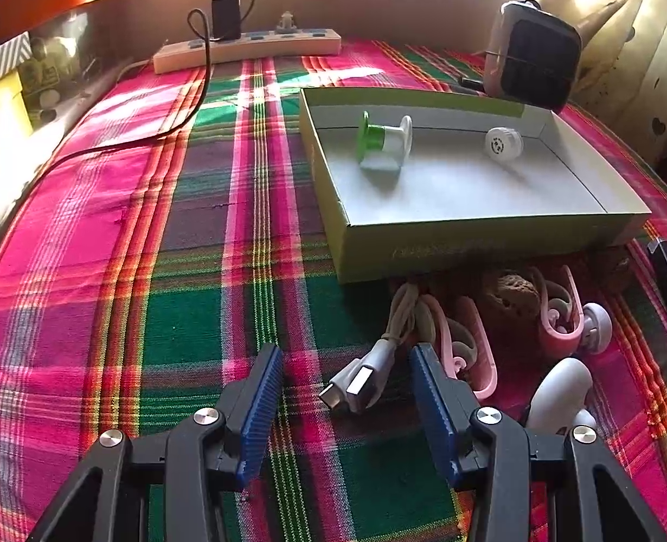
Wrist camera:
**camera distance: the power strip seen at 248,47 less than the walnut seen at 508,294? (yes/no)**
No.

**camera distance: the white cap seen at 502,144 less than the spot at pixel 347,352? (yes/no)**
No.

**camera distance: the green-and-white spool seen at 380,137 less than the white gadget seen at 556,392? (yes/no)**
No.

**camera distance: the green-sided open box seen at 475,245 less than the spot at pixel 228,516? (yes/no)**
No.

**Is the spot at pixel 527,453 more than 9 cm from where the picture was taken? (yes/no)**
No.

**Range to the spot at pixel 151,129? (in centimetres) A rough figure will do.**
Around 24 cm.

